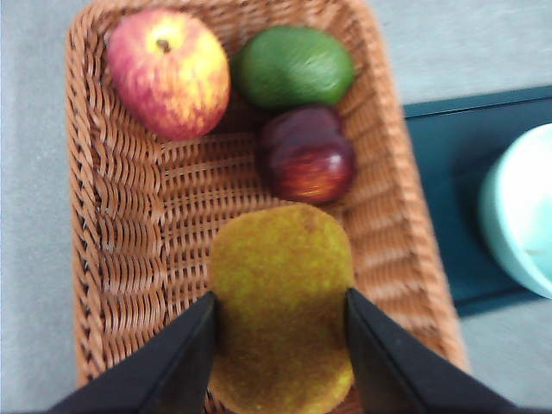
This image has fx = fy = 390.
The spot at pixel <399, 123> sits 244 mm from the camera.
Comparing the spot at pixel <271, 215> and the spot at pixel <223, 14>, the more distant object is the spot at pixel <223, 14>.
The depth of the spot at pixel <82, 91> is 233 mm.
